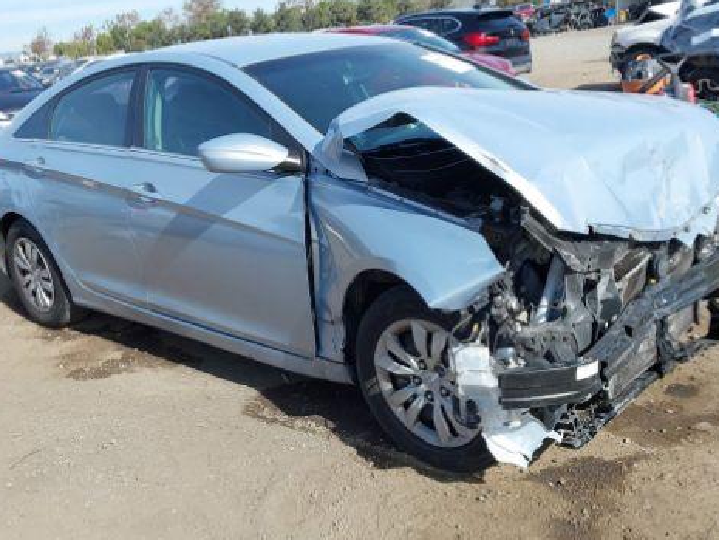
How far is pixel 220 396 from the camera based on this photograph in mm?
4536

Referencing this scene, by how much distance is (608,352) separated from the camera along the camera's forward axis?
10.8ft

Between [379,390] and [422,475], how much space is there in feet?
1.31

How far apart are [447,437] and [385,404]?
0.31 meters

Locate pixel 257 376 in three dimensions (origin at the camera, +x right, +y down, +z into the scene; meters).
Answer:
(-0.57, 0.59, 4.75)

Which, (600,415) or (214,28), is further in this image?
(214,28)

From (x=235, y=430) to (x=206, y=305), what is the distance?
670 mm

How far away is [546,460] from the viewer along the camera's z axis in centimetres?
370

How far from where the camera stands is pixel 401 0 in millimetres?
62409

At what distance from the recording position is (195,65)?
4437 mm

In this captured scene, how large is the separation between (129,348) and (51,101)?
1.66 metres

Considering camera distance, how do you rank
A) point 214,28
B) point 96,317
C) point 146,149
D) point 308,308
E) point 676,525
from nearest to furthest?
point 676,525 < point 308,308 < point 146,149 < point 96,317 < point 214,28

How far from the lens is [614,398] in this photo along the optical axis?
11.3 ft

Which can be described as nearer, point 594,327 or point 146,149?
point 594,327

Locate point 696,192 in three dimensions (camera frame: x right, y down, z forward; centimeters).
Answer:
(142, -33, 370)

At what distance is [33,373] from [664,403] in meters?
3.56

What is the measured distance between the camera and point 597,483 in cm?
349

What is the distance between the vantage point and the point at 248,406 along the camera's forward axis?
14.4 ft

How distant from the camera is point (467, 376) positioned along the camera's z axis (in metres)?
3.20

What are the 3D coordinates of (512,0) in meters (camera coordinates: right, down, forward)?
(11.73, -20.65, 67.12)

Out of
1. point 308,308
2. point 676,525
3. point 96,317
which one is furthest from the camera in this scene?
point 96,317

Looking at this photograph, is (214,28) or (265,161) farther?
(214,28)

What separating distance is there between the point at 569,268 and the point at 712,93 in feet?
29.3
